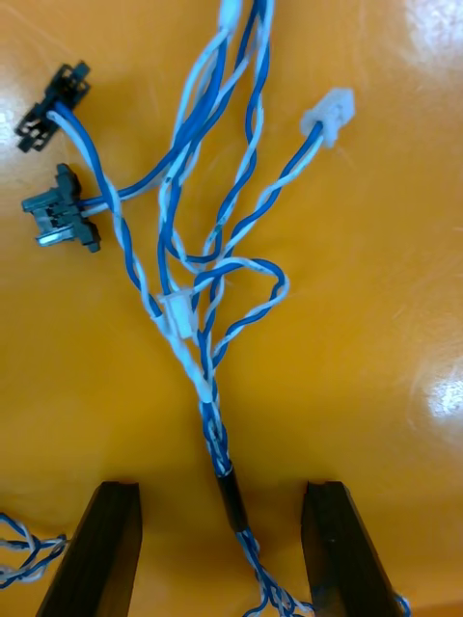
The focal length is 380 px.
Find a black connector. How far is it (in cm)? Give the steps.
Location: (69, 87)
Endpoints: (19, 149), (85, 64)
Size in the image = √((85 - 19)² + (149 - 64)²) = 108 px
Physical size ≈ 1.6 cm
Distance = focal length · physical size / size in the image = 380 · 1.6 / 108 = 5.6 cm
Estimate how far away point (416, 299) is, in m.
0.078
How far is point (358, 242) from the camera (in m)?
0.073
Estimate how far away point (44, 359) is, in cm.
8.2
